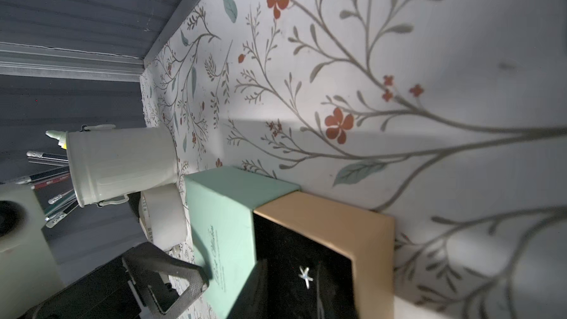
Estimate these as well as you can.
Need the left-right offset of the mint-green box lid wrt the fingertips.
Answer: Left by 1.6 inches.
How far ahead of the fingertips is the mint-green box lid, measured along the gripper's pointing direction?
Answer: 1.5 inches.
My hand camera: how far up or down to the mint-green box lid from my aim?
Answer: Up by 0.5 inches.
